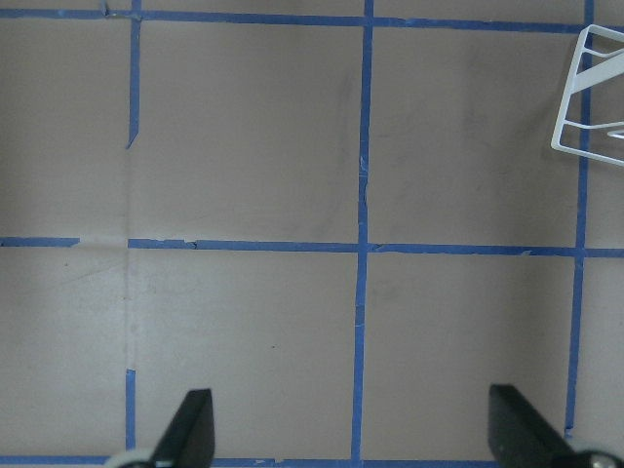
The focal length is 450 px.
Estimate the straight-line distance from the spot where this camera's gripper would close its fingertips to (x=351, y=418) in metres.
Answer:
0.370

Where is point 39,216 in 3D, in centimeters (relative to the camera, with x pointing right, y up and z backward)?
(-29.2, 1.8, -48.1)

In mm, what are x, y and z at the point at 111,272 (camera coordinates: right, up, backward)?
(-217, -41, -486)

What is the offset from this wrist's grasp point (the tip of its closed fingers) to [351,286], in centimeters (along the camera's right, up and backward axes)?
(2.9, 0.1, -33.1)

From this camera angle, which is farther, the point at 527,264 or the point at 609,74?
the point at 527,264

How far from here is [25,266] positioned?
0.483 m

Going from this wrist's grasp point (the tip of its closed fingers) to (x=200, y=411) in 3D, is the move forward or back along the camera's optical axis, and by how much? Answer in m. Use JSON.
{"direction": "back", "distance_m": 0.030}

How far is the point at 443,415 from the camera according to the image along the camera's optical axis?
50.1 centimetres

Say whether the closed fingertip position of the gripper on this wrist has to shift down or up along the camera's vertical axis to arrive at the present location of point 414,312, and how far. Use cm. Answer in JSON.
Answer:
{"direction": "down", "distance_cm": 2.8}

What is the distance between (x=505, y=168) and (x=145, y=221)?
0.390 metres

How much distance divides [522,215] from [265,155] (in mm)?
284

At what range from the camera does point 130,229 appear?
19.04 inches

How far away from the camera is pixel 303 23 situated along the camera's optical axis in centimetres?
47.8

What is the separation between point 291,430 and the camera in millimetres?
498

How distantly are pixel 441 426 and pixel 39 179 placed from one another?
510 mm

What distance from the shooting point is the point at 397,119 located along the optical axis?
0.483m

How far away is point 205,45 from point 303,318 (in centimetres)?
30.8

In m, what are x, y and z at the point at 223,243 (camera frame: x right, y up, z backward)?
(-0.097, -0.010, -0.486)

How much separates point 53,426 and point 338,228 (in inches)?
14.93

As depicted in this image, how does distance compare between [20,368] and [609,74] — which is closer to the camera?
[609,74]

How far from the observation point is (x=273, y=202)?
0.485 m

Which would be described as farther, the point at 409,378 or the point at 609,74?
the point at 409,378

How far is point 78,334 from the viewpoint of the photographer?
48.8cm

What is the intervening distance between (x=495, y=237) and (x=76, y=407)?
0.492 meters

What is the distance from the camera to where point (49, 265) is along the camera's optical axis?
48.4cm
